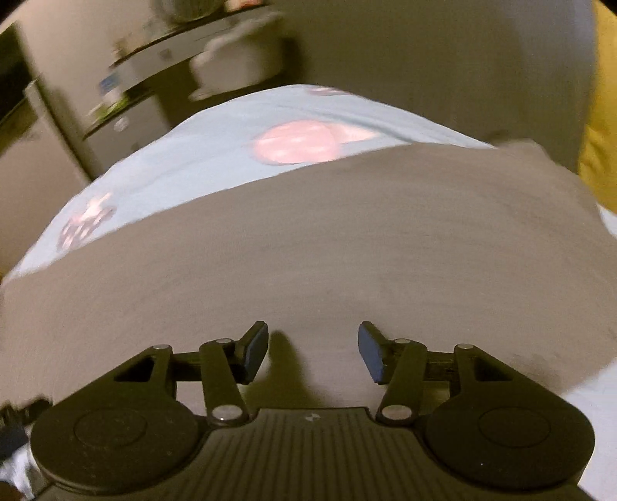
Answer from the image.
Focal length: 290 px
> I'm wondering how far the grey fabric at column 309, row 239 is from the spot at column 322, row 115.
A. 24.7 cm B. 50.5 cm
A. 24.7 cm
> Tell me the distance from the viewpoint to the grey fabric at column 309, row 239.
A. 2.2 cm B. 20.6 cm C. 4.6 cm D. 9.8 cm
B. 20.6 cm
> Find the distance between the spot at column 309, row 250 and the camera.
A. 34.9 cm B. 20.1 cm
B. 20.1 cm
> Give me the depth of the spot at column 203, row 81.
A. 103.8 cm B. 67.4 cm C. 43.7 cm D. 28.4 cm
A. 103.8 cm
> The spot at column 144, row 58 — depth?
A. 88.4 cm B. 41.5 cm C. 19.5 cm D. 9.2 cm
A. 88.4 cm
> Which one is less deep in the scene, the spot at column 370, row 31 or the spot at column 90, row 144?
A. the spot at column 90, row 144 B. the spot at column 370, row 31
B. the spot at column 370, row 31
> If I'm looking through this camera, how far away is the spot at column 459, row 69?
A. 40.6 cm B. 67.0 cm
B. 67.0 cm
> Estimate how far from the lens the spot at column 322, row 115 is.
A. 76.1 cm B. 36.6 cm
B. 36.6 cm
